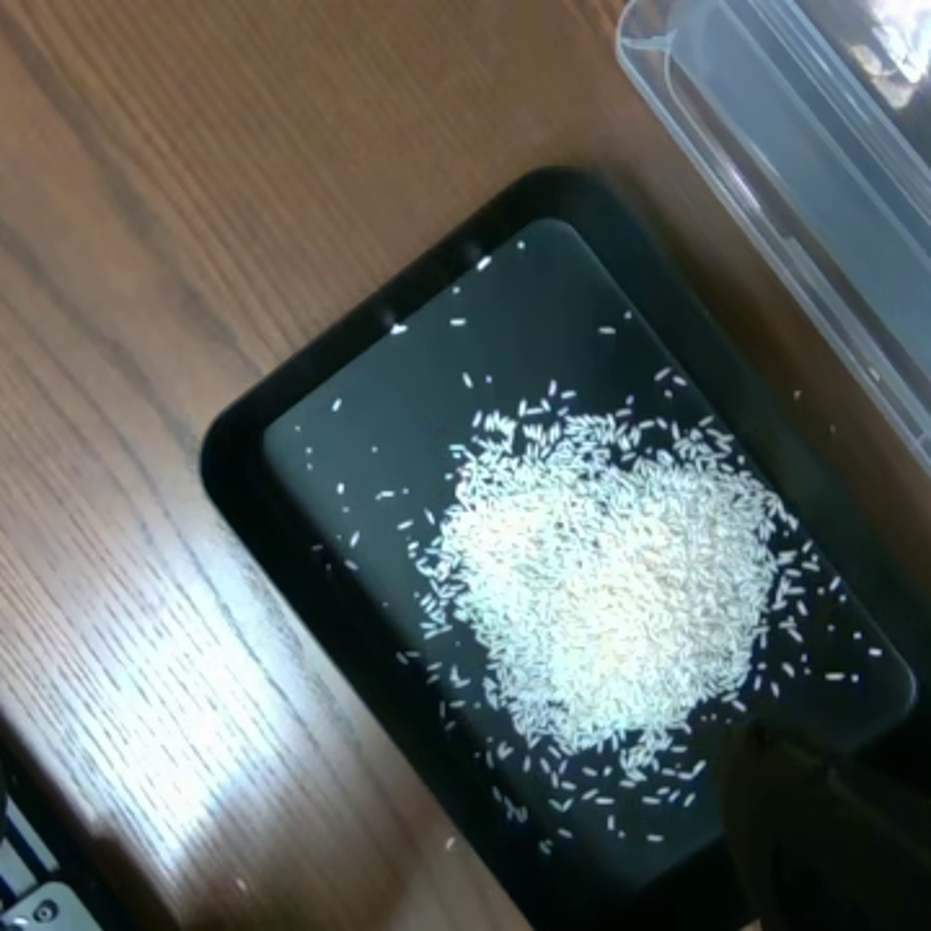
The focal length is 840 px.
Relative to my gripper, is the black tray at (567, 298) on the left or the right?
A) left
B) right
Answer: B
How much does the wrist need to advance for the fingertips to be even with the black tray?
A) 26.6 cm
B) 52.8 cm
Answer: A
